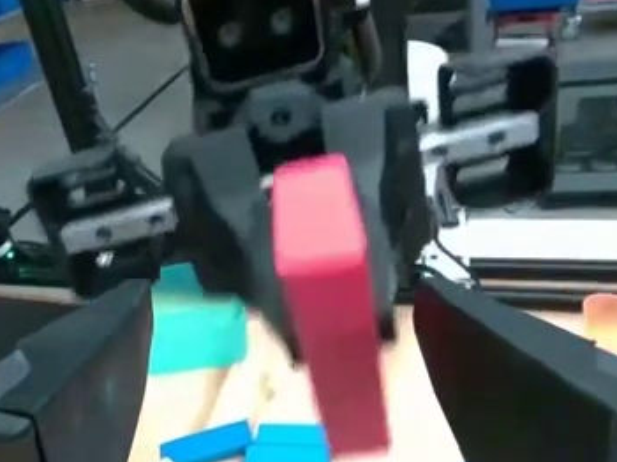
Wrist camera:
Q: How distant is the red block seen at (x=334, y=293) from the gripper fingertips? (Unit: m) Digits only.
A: 0.011
